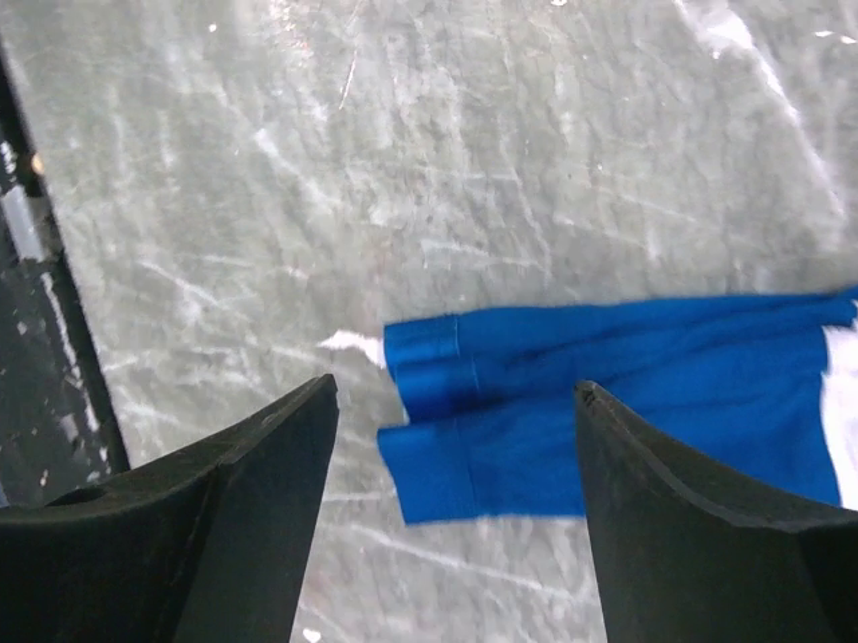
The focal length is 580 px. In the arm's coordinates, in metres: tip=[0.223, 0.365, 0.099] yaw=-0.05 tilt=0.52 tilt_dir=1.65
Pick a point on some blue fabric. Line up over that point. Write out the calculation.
Blue fabric: at (712, 362)
Where the gripper would land: (476, 285)
Offset right in the image ≈ 0.088 m
Offset up in the image ≈ -0.020 m
Image right, in the arm's axes = (cos(yaw), sin(yaw)) = (cos(-0.05), sin(-0.05)) = (0.999, -0.050)
Image up, in the arm's axes = (-sin(yaw), cos(yaw)) = (0.050, 0.999)
Move = offset right * image right + offset up * image up = 0.088 * (0.999, -0.050) + (-0.020) * (0.050, 0.999) = (0.087, -0.024) m
New position = tip + move = (0.223, 0.365) + (0.087, -0.024) = (0.310, 0.341) m
Length of the move = sqrt(0.087^2 + (-0.024)^2) = 0.090 m
Lined up already (within 0.02 m)? 0.090 >= 0.02, so no
